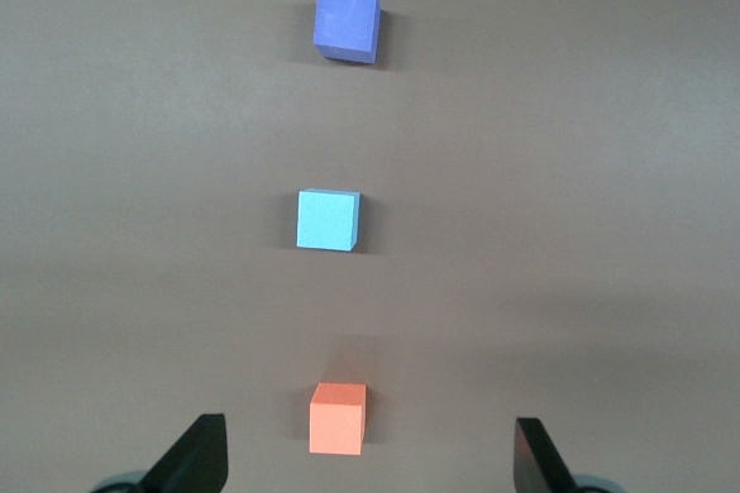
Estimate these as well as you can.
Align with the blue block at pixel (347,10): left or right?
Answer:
Left
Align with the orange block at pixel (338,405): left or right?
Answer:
Left
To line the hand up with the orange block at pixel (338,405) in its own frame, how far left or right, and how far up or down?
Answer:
Left: 7cm, then down: 17cm
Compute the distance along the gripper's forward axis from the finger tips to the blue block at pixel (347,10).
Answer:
36cm
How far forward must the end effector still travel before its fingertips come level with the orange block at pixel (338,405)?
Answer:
39cm
